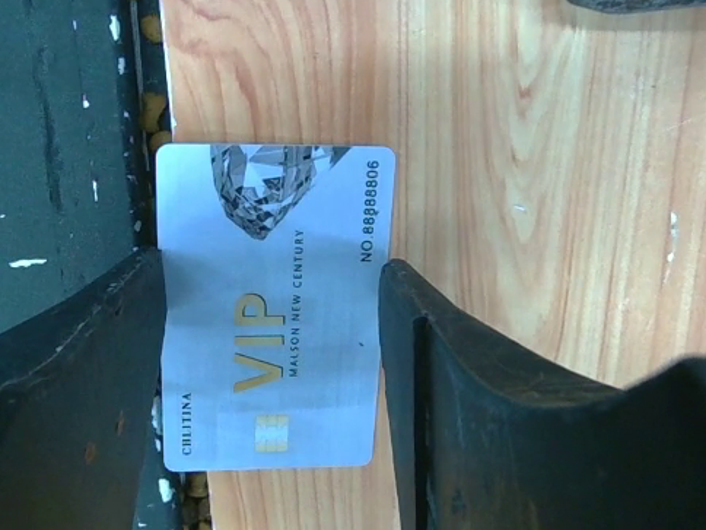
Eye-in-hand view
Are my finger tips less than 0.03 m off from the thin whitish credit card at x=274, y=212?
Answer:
yes
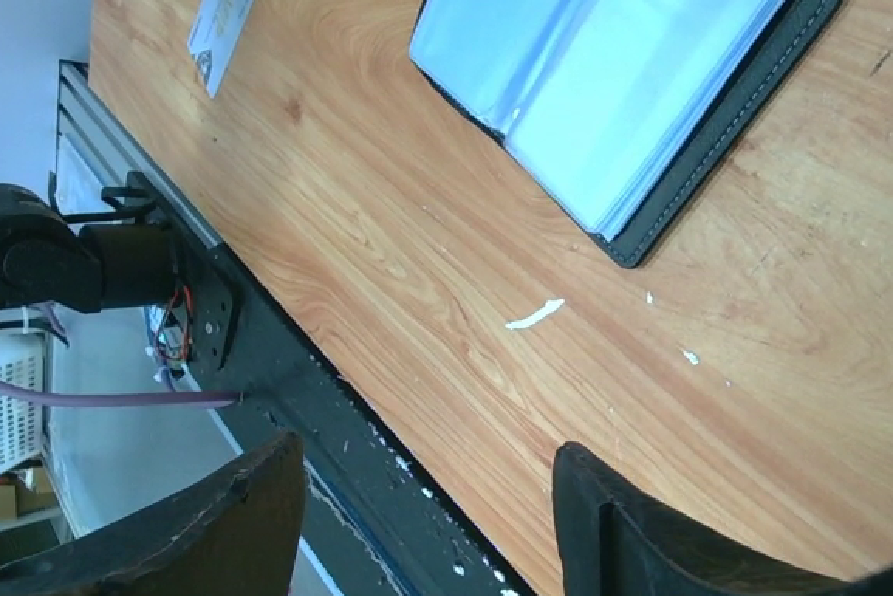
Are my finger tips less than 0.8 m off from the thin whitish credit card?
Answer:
yes
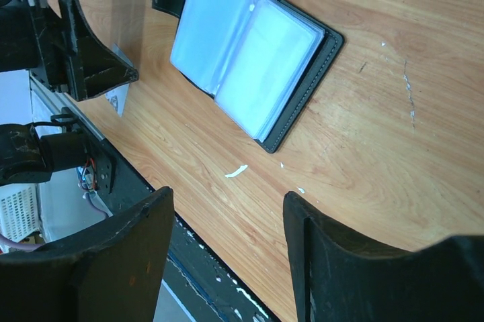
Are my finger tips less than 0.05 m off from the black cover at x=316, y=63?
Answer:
no
